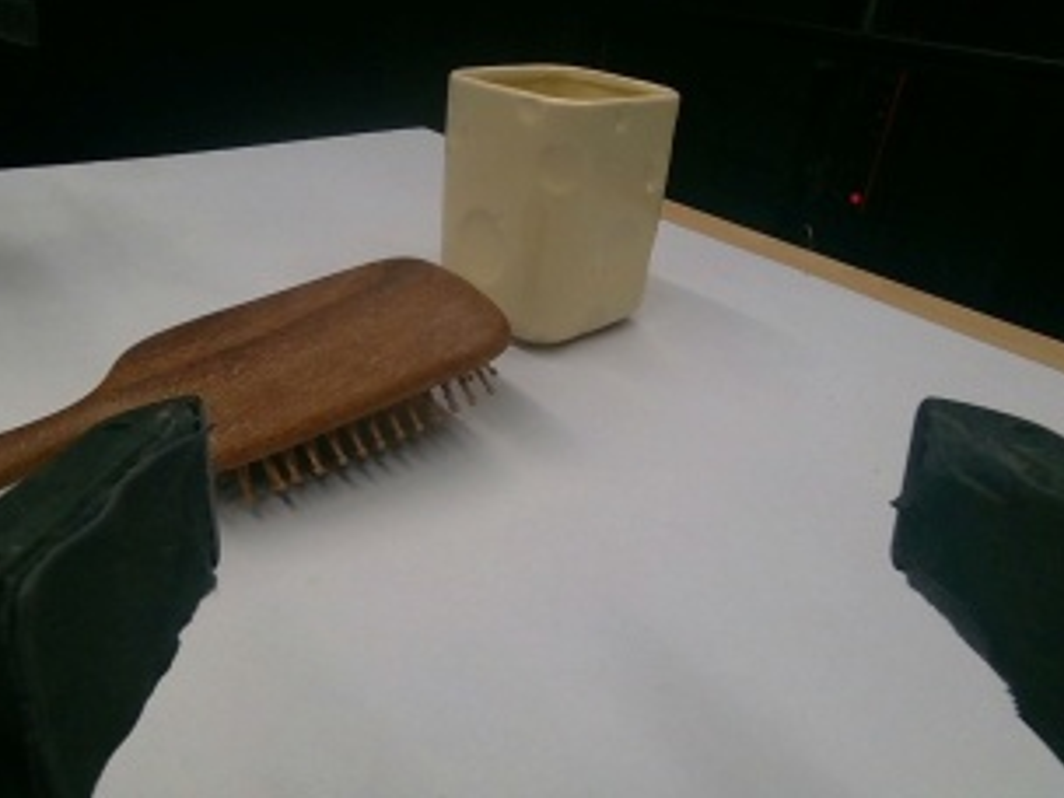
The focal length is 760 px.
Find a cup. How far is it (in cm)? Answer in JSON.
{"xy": [558, 131], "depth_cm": 29.4}
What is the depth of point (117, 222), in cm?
44.8
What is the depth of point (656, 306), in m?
0.402
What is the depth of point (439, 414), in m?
0.296
